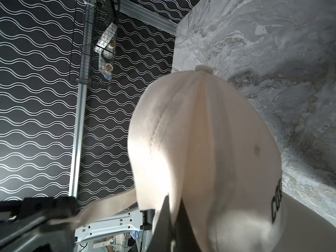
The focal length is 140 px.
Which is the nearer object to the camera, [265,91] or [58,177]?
[265,91]

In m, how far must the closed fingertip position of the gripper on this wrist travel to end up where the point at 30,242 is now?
0.129

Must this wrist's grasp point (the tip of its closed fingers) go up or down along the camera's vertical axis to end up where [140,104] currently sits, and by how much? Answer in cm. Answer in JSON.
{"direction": "up", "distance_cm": 6.5}

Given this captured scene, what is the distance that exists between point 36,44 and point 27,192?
543mm

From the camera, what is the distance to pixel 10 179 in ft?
1.867

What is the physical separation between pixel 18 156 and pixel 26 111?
0.544 feet

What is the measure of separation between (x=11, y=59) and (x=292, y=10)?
84.9 cm

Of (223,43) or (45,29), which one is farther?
(45,29)

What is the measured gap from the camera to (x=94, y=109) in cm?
65.8

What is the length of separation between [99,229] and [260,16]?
68.3 cm

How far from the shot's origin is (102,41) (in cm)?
51.1

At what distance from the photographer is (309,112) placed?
0.728 ft

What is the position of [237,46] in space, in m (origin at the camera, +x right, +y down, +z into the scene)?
(0.184, -0.198, 0.362)

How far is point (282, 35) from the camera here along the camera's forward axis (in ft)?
0.872

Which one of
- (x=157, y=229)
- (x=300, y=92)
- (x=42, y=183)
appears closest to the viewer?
(x=157, y=229)

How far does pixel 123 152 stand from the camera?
0.734m

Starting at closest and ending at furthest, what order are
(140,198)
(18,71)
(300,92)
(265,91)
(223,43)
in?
(140,198) → (300,92) → (265,91) → (223,43) → (18,71)

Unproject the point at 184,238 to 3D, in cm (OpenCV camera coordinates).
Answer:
(0.7, 4.5, 6.2)

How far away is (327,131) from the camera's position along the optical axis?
20.3cm

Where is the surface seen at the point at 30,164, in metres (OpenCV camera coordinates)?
(-0.542, 0.142, 0.588)

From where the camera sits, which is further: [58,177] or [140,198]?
[58,177]

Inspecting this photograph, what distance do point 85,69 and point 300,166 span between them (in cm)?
73.3

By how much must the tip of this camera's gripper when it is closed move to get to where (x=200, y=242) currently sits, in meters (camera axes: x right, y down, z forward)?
(0.017, 0.024, -0.002)

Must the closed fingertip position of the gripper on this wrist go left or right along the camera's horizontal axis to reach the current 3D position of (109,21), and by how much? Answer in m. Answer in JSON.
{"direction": "left", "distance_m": 0.235}

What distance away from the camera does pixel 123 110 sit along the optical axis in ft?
2.328

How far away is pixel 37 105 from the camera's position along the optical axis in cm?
57.6

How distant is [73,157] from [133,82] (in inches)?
16.25
